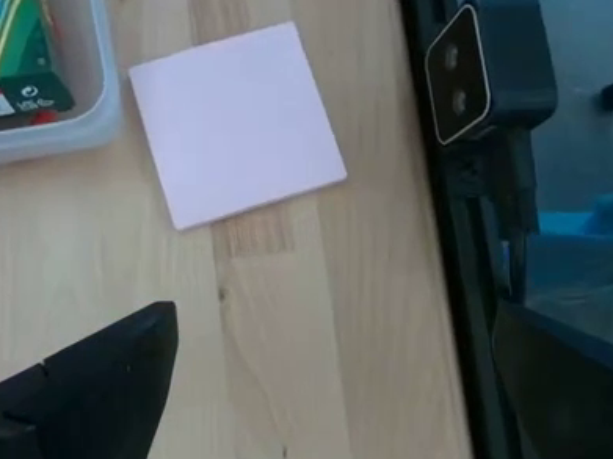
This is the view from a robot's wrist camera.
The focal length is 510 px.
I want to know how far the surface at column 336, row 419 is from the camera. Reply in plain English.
The depth of the surface at column 336, row 419 is 21.0 cm.
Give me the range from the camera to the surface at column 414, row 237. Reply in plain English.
The surface at column 414, row 237 lies at roughly 22.6 cm from the camera.
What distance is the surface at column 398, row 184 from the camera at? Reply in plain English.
The estimated depth of the surface at column 398, row 184 from the camera is 23.0 cm.
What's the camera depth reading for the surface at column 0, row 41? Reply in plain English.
The photo places the surface at column 0, row 41 at a depth of 17.7 cm.
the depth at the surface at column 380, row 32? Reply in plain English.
The photo places the surface at column 380, row 32 at a depth of 24.2 cm.
